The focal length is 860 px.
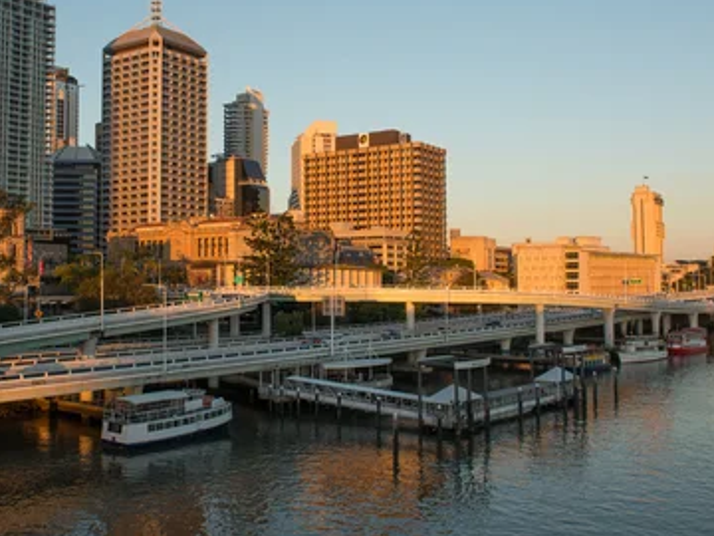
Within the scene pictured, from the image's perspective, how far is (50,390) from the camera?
7145 cm

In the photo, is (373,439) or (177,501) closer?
(177,501)

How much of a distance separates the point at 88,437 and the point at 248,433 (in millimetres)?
14421

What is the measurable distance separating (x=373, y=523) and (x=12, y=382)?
114ft

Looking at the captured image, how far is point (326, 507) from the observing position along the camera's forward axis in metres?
56.8

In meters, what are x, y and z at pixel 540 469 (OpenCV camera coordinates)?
(13.87, 15.34, 68.16)

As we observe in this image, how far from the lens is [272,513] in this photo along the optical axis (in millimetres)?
55320

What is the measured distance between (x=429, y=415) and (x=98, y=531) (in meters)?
36.0

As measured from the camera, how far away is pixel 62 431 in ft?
255

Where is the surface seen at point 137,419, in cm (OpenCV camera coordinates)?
(-1827, 1265, 7125)

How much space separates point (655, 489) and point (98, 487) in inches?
1528

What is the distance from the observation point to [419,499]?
195 ft

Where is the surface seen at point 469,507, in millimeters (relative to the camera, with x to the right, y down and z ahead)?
(7193, 15560, 57914)

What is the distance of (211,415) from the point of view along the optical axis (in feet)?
255

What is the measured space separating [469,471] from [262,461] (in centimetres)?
1603

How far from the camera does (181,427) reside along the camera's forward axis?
243ft

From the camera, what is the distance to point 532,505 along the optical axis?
192ft

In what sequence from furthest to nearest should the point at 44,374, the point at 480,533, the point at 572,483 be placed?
the point at 44,374 > the point at 572,483 > the point at 480,533

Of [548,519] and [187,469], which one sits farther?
[187,469]

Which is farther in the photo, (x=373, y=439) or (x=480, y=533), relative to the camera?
(x=373, y=439)

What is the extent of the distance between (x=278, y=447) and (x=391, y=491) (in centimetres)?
1588

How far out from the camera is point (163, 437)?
238 ft

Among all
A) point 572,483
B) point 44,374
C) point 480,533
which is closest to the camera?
point 480,533
